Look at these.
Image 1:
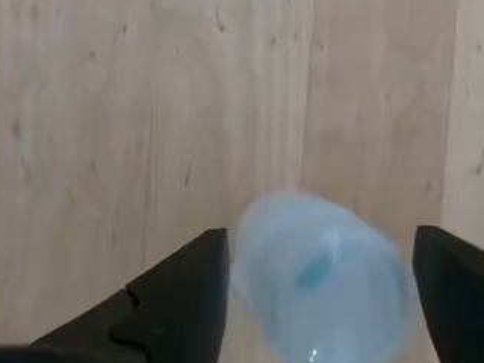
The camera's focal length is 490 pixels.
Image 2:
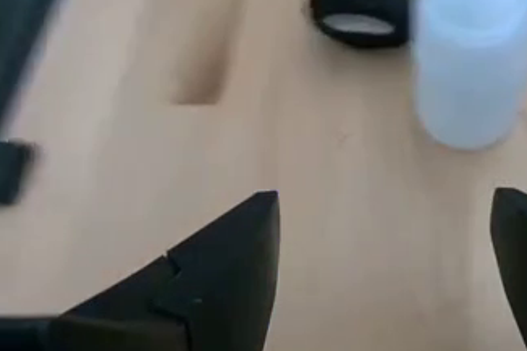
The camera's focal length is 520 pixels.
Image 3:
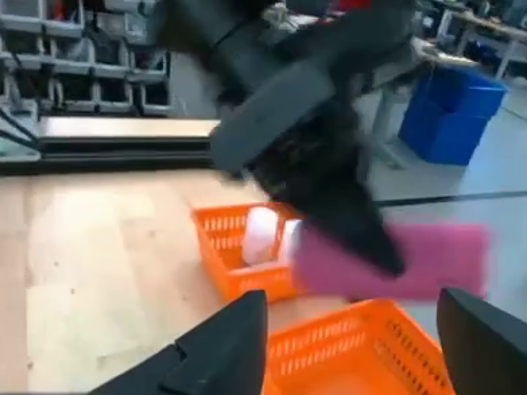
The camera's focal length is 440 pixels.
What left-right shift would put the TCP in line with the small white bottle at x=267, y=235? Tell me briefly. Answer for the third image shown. Approximately 2.2 in to the left.
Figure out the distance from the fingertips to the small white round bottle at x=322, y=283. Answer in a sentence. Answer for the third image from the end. I'd put it at 0.3 in.
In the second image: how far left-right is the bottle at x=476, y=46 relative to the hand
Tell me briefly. About 1.0 in to the right.
